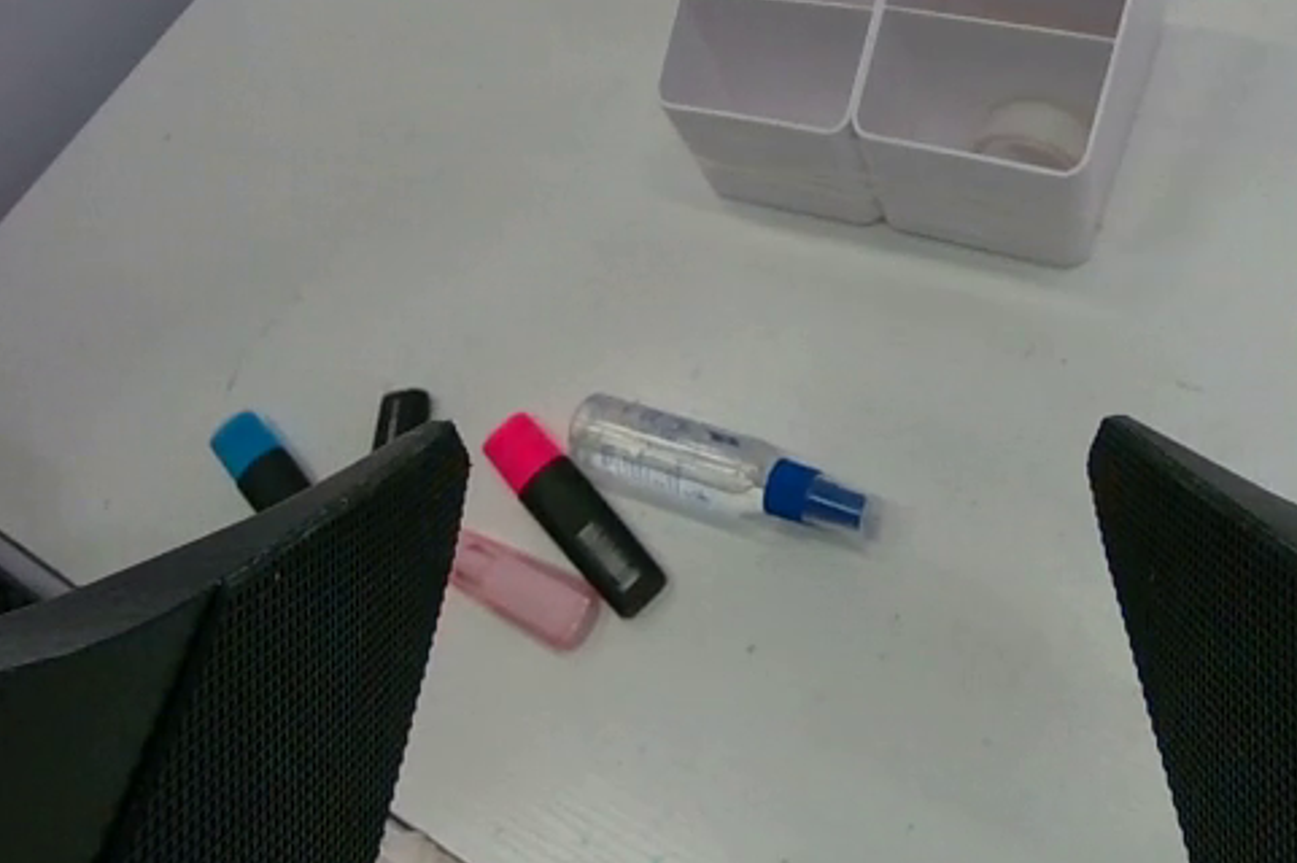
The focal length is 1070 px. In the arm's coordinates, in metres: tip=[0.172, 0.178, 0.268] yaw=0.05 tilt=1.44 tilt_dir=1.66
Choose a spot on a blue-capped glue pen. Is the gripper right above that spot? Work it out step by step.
Blue-capped glue pen: pixel (697, 470)
Going straight down, the gripper lands at: (998, 737)
Error right in the picture ≈ -0.103 m
Error up in the picture ≈ 0.099 m
Picture right, in the arm's axes = (cos(yaw), sin(yaw)) = (cos(0.05), sin(0.05)) = (0.999, 0.050)
Picture up, in the arm's axes = (-sin(yaw), cos(yaw)) = (-0.050, 0.999)
Move = error right × picture right + error up × picture up = -0.103 × (0.999, 0.050) + 0.099 × (-0.050, 0.999) = (-0.108, 0.094) m
New position = tip + move = (0.172, 0.178) + (-0.108, 0.094) = (0.064, 0.272) m
Distance to move = √((-0.108)² + 0.094²) = 0.143 m
Lined up (within 0.02 m)? 0.143 ≥ 0.02, so no
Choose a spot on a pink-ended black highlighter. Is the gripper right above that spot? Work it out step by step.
Pink-ended black highlighter: pixel (540, 473)
Going straight down, the gripper lands at: (998, 737)
Error right in the picture ≈ -0.177 m
Error up in the picture ≈ 0.110 m
Picture right, in the arm's axes = (cos(yaw), sin(yaw)) = (cos(0.05), sin(0.05)) = (0.999, 0.050)
Picture up, in the arm's axes = (-sin(yaw), cos(yaw)) = (-0.050, 0.999)
Move = error right × picture right + error up × picture up = -0.177 × (0.999, 0.050) + 0.110 × (-0.050, 0.999) = (-0.182, 0.101) m
New position = tip + move = (0.172, 0.178) + (-0.182, 0.101) = (-0.010, 0.279) m
Distance to move = √((-0.182)² + 0.101²) = 0.208 m
Lined up (within 0.02 m)? 0.208 ≥ 0.02, so no
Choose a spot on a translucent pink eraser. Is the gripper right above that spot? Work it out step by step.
Translucent pink eraser: pixel (554, 605)
Going straight down, the gripper lands at: (998, 737)
Error right in the picture ≈ -0.167 m
Error up in the picture ≈ 0.055 m
Picture right, in the arm's axes = (cos(yaw), sin(yaw)) = (cos(0.05), sin(0.05)) = (0.999, 0.050)
Picture up, in the arm's axes = (-sin(yaw), cos(yaw)) = (-0.050, 0.999)
Move = error right × picture right + error up × picture up = -0.167 × (0.999, 0.050) + 0.055 × (-0.050, 0.999) = (-0.170, 0.047) m
New position = tip + move = (0.172, 0.178) + (-0.170, 0.047) = (0.002, 0.225) m
Distance to move = √((-0.170)² + 0.047²) = 0.176 m
Lined up (within 0.02 m)? 0.176 ≥ 0.02, so no
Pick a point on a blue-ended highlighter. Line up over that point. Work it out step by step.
Blue-ended highlighter: pixel (246, 446)
Going straight down, the gripper lands at: (998, 737)
Error right in the picture ≈ -0.334 m
Error up in the picture ≈ 0.140 m
Picture right, in the arm's axes = (cos(yaw), sin(yaw)) = (cos(0.05), sin(0.05)) = (0.999, 0.050)
Picture up, in the arm's axes = (-sin(yaw), cos(yaw)) = (-0.050, 0.999)
Move = error right × picture right + error up × picture up = -0.334 × (0.999, 0.050) + 0.140 × (-0.050, 0.999) = (-0.341, 0.123) m
New position = tip + move = (0.172, 0.178) + (-0.341, 0.123) = (-0.169, 0.301) m
Distance to move = √((-0.341)² + 0.123²) = 0.363 m
Lined up already (within 0.02 m)? 0.363 ≥ 0.02, so no
